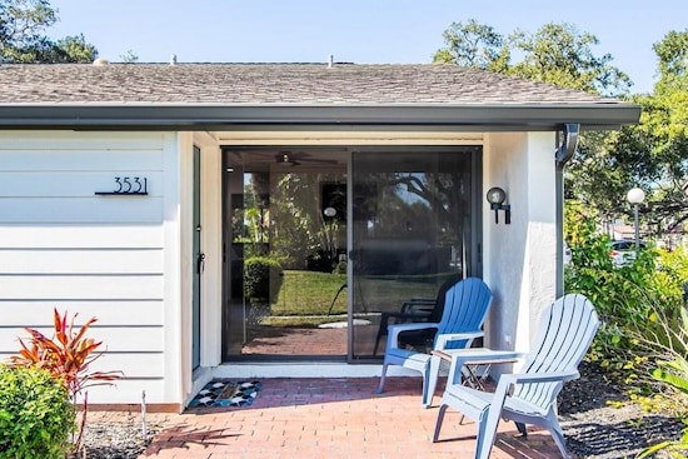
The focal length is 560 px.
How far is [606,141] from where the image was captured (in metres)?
17.6

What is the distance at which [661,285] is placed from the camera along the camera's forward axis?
19.5 ft

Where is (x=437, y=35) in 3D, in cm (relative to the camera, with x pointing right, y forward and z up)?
(343, 2066, 712)

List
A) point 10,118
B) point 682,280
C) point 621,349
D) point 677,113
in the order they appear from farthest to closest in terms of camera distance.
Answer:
point 677,113
point 682,280
point 621,349
point 10,118

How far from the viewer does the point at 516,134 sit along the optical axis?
15.7 ft

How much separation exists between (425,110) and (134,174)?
236 cm

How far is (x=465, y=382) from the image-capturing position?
16.3 feet

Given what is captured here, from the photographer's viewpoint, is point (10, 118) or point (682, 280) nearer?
point (10, 118)

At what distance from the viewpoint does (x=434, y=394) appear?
5.03m

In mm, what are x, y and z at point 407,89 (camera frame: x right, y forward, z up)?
(568, 5055, 1259)

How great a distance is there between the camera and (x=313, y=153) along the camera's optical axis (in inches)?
225

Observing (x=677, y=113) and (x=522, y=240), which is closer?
(x=522, y=240)

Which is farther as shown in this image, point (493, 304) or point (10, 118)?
point (493, 304)

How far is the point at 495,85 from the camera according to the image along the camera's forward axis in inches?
205

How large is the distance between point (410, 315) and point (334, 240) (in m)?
1.08

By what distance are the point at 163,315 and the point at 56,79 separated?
2.86 m

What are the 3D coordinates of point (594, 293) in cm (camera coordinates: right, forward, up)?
(245, 548, -62)

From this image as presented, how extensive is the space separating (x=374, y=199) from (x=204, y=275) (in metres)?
1.85

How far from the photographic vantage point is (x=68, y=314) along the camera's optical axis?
4577mm

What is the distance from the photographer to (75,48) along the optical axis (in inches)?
777

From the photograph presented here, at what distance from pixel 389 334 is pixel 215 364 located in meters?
1.82

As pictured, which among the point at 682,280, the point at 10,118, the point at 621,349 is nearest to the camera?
the point at 10,118

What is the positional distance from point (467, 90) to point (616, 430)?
116 inches
